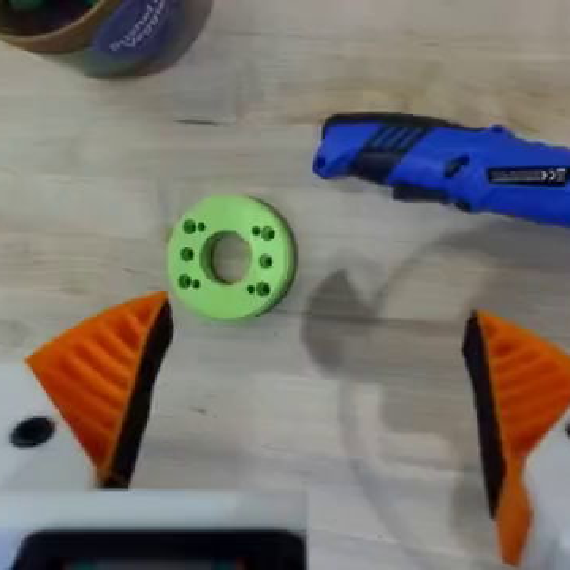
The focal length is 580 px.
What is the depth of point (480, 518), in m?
0.383
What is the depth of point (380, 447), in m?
0.398
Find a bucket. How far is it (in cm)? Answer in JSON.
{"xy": [105, 37], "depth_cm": 36.3}
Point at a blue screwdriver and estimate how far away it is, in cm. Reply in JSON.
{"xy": [474, 168], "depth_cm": 34.5}
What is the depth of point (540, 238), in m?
0.375
